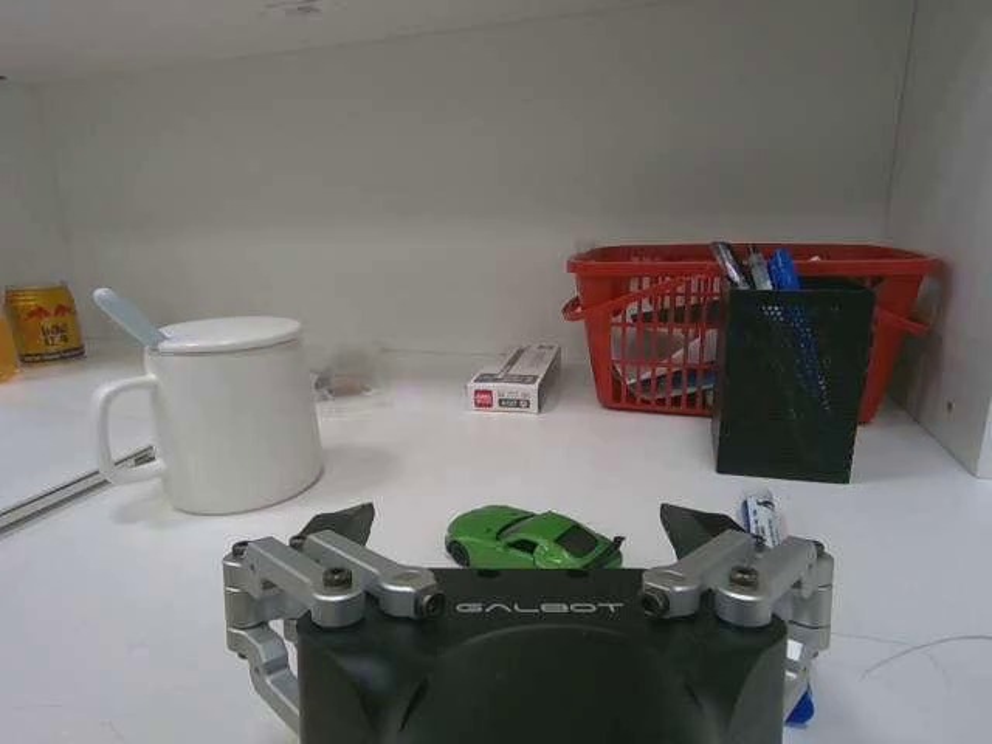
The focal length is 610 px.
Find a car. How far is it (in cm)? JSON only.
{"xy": [530, 538], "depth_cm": 25.4}
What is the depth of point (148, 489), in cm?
36.3
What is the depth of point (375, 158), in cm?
65.0
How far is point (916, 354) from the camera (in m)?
0.44
